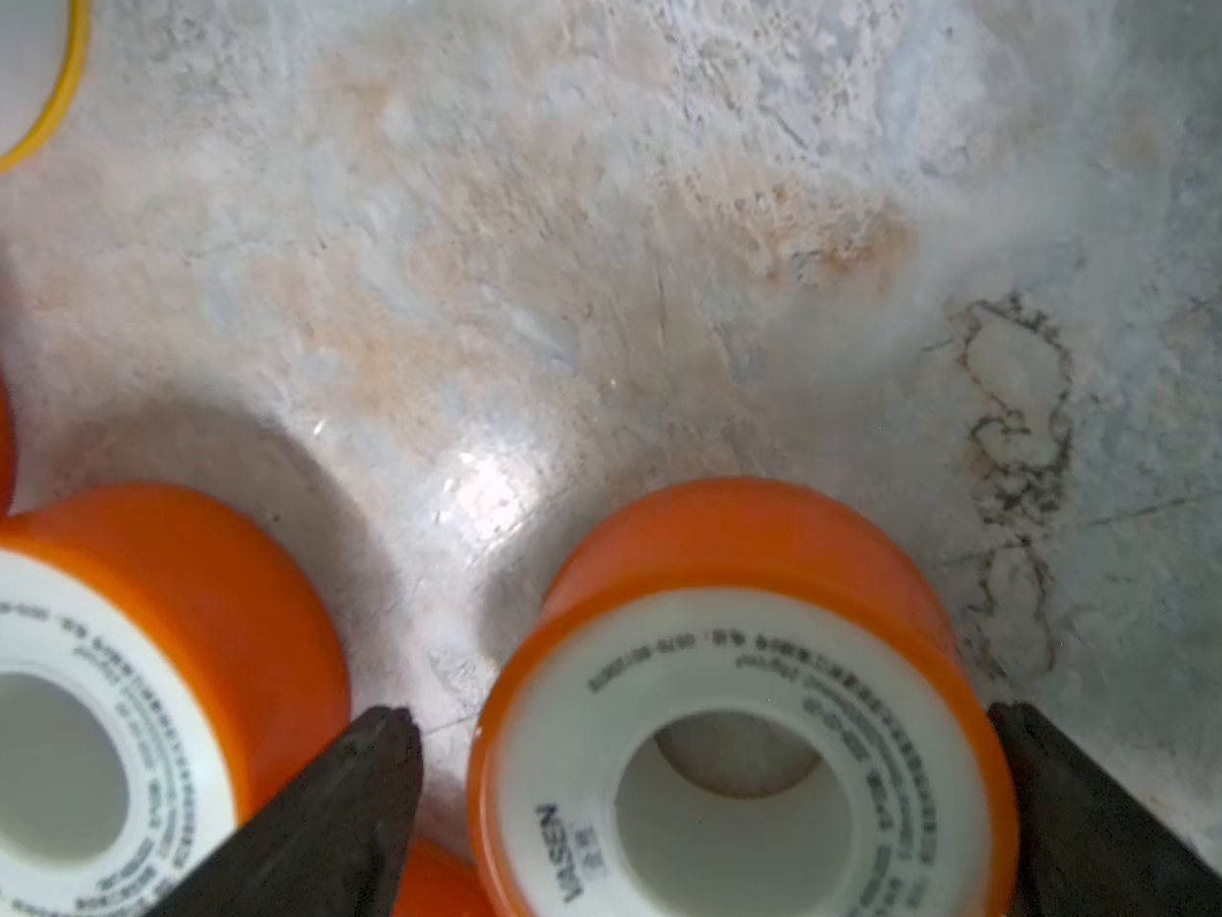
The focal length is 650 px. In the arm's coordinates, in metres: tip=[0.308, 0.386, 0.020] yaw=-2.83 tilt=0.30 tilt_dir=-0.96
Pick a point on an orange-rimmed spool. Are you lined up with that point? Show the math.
Orange-rimmed spool: at (740, 601)
Spot straight below the gripper: (699, 672)
Error right in the picture ≈ 0.007 m
Error up in the picture ≈ 0.028 m
Picture right, in the arm's axes = (cos(yaw), sin(yaw)) = (cos(-2.83), sin(-2.83)) = (-0.952, -0.307)
Picture up, in the arm's axes = (-sin(yaw), cos(yaw)) = (0.307, -0.952)
Move = error right · picture right + error up · picture up = 0.007 · (-0.952, -0.307) + 0.028 · (0.307, -0.952) = (0.002, -0.029) m
Goal = tip + move = (0.308, 0.386) + (0.002, -0.029) = (0.310, 0.357) m
Length of the move = √(0.002² + (-0.029)²) = 0.029 m
Lined up (within 0.02 m)? 0.029 ≥ 0.02, so no
